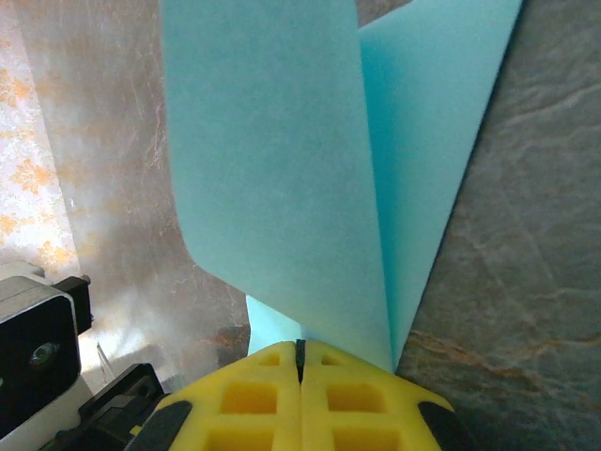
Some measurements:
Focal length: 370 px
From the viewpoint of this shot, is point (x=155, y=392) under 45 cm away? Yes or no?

Yes

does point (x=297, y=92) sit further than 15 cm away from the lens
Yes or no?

No

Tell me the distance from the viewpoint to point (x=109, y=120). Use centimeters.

~22.1 cm

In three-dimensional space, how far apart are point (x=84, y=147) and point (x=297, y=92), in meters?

~0.317 m

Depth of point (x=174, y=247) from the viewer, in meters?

~0.170 m

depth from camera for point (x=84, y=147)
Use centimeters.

~31.4 cm

